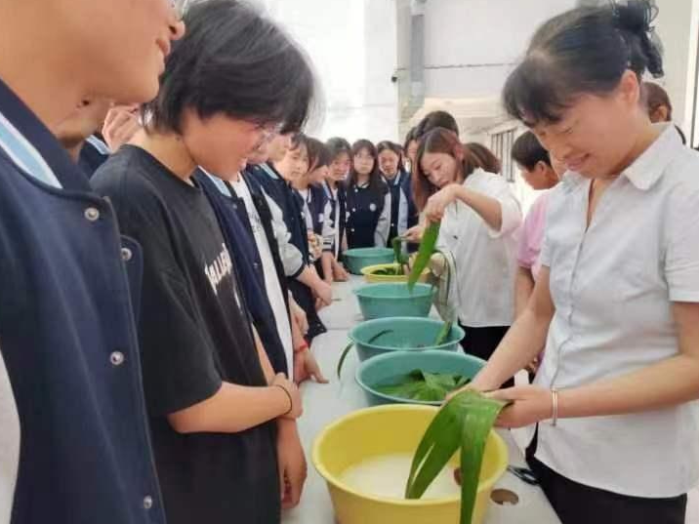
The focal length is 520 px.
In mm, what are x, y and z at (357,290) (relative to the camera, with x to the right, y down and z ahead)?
(28, 96, 1734)

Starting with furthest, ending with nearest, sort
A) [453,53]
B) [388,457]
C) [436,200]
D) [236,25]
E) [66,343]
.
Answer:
[453,53]
[436,200]
[388,457]
[236,25]
[66,343]

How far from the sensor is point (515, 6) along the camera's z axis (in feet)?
13.3

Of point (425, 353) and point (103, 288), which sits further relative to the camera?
point (425, 353)

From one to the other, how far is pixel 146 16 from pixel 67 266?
220 millimetres

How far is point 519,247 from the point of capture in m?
1.68

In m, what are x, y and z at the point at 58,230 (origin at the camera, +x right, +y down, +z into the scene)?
(-0.21, -0.02, 0.37)

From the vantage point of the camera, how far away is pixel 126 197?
0.60 metres

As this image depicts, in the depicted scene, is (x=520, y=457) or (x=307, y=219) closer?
(x=520, y=457)

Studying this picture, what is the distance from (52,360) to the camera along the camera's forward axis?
1.13 feet

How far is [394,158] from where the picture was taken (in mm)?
4494

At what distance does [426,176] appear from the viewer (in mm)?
2174

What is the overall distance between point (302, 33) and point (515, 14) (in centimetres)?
368

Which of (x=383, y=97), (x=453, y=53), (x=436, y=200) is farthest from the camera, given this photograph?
(x=383, y=97)

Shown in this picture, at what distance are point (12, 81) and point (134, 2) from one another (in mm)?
115

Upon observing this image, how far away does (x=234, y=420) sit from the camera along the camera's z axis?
0.67 meters

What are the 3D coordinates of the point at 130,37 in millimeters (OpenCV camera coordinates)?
(-179, -183, 423)

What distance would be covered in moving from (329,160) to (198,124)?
2468 mm

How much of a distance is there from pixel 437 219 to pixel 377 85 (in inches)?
162

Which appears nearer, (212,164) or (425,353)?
(212,164)

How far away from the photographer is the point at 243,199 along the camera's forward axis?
1.17 m

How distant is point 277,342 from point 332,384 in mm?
281

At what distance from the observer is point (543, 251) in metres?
0.99
